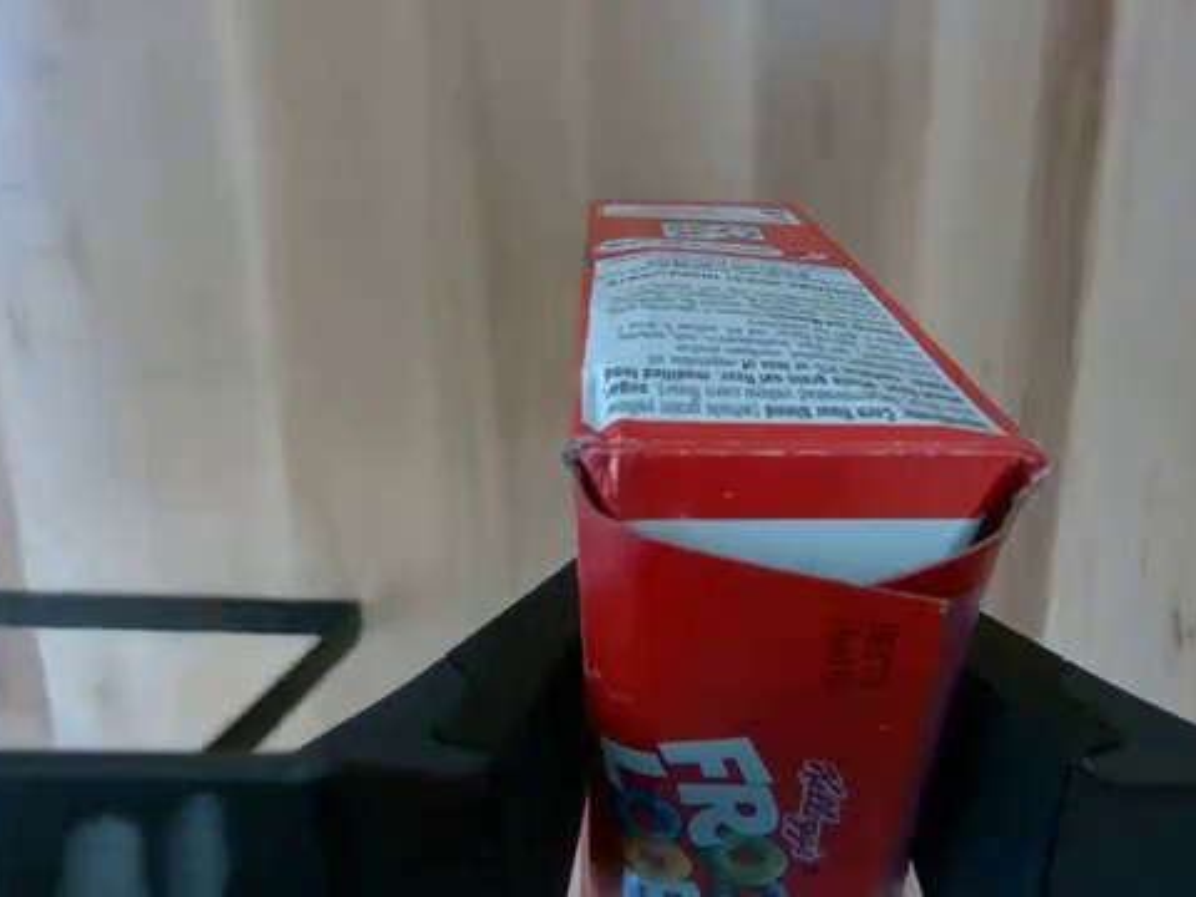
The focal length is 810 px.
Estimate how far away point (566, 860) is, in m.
0.080
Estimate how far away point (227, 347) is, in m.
0.230
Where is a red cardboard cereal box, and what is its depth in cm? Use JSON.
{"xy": [806, 472], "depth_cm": 6.0}
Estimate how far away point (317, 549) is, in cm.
24.2
